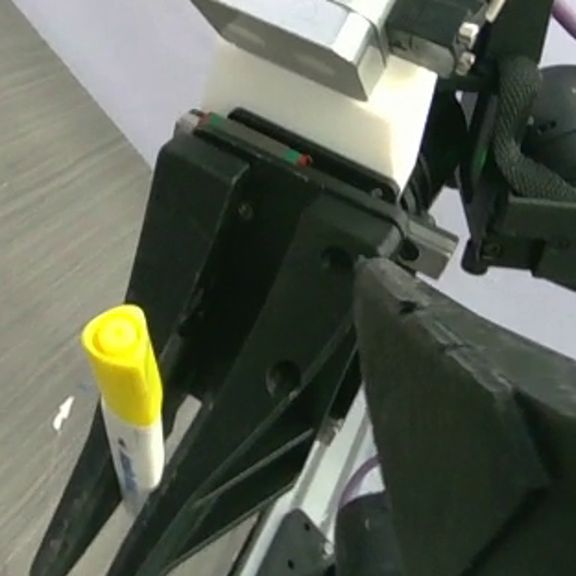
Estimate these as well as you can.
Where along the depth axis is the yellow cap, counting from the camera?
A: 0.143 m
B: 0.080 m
A
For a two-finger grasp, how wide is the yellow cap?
0.012 m.
